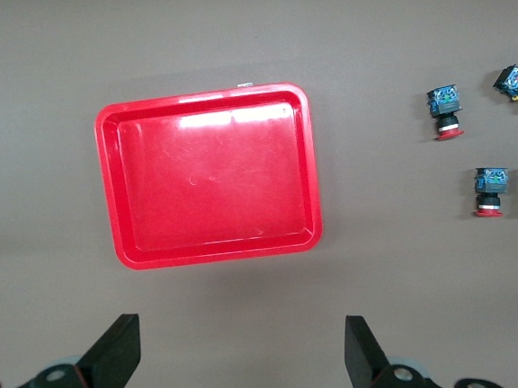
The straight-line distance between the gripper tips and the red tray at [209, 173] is four hundred twenty-six millimetres.
